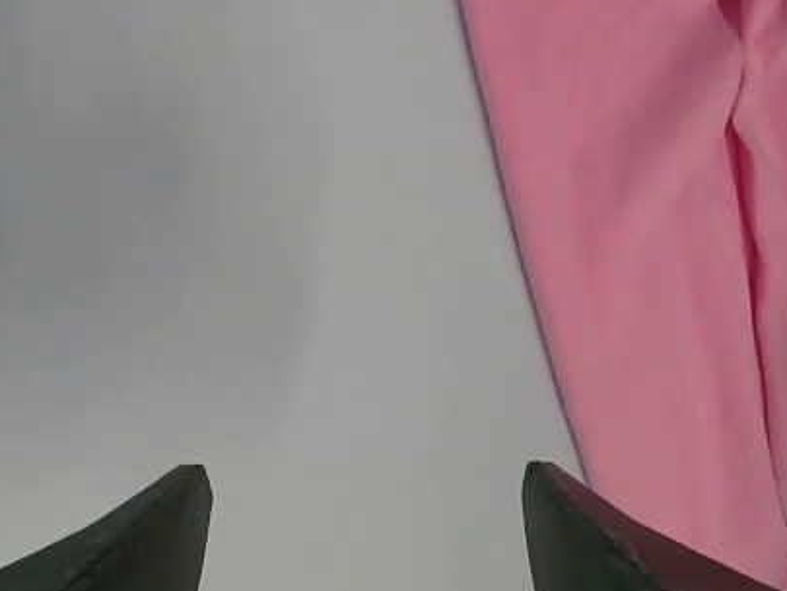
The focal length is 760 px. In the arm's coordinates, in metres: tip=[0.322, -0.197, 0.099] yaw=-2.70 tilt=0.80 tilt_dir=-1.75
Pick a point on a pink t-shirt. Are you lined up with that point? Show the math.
Pink t-shirt: pixel (716, 212)
Where the gripper would land if it went straight down: (212, 386)
Error right in the picture: about 0.218 m
Error up in the picture: about 0.043 m
Picture right, in the arm's axes = (cos(yaw), sin(yaw)) = (cos(-2.70), sin(-2.70)) = (-0.904, -0.427)
Picture up, in the arm's axes = (-sin(yaw), cos(yaw)) = (0.427, -0.904)
Move = error right * picture right + error up * picture up = 0.218 * (-0.904, -0.427) + 0.043 * (0.427, -0.904) = (-0.179, -0.132) m
Goal = tip + move = (0.322, -0.197) + (-0.179, -0.132) = (0.143, -0.329) m
Length of the move = sqrt((-0.179)^2 + (-0.132)^2) = 0.222 m
Lined up (within 0.02 m)? 0.222 >= 0.02, so no
